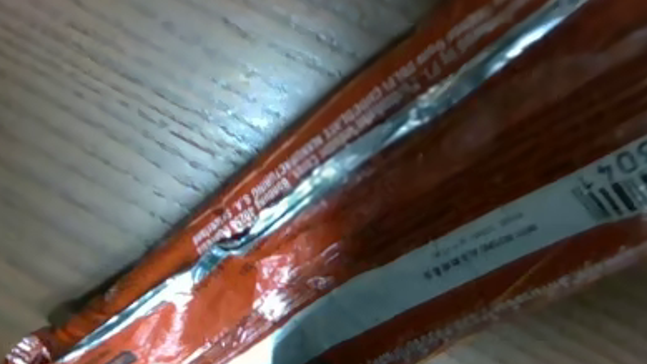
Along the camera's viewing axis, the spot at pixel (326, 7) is 8.1 centimeters out.
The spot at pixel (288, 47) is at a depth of 8.5 centimeters.
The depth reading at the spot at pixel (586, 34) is 7.4 centimeters.
